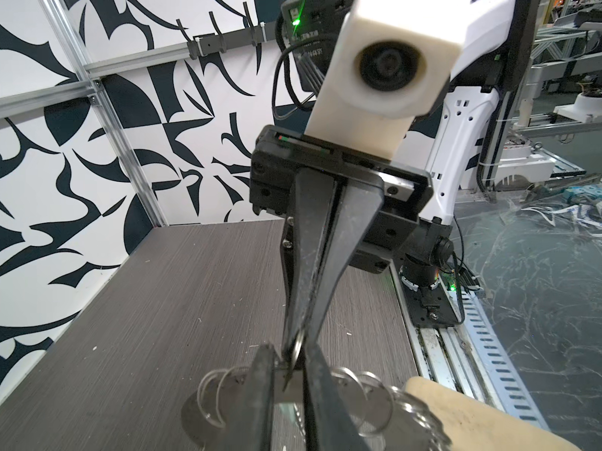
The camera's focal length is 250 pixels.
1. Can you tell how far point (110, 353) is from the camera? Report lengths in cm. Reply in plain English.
The depth of point (110, 353) is 48 cm.
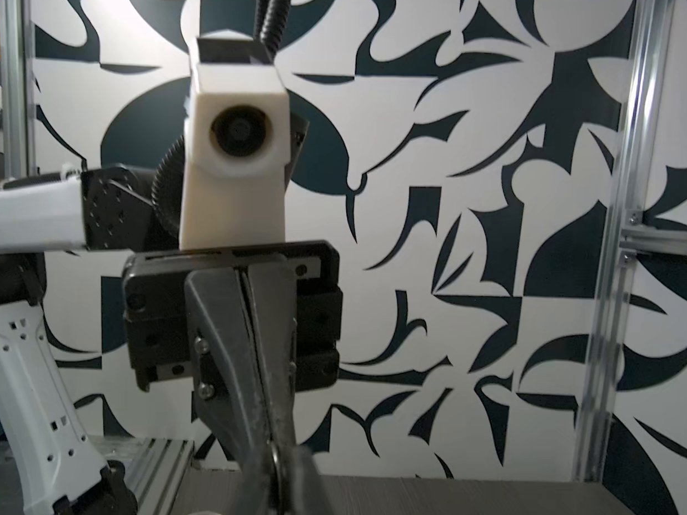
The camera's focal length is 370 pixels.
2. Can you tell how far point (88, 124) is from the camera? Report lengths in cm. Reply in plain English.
The depth of point (88, 124) is 57 cm.
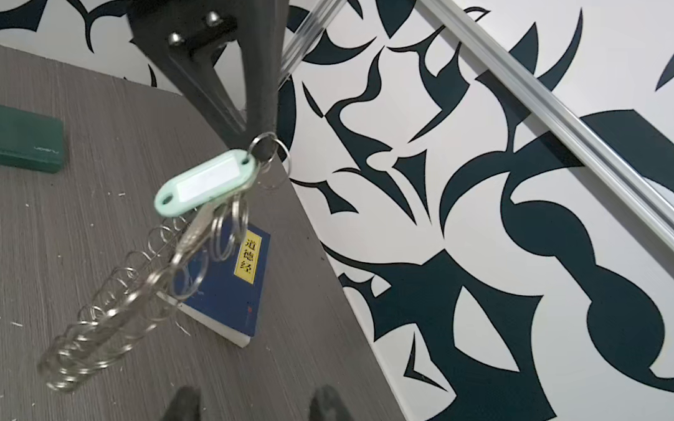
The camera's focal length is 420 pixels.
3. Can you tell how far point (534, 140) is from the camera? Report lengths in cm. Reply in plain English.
The depth of point (534, 140) is 63 cm.
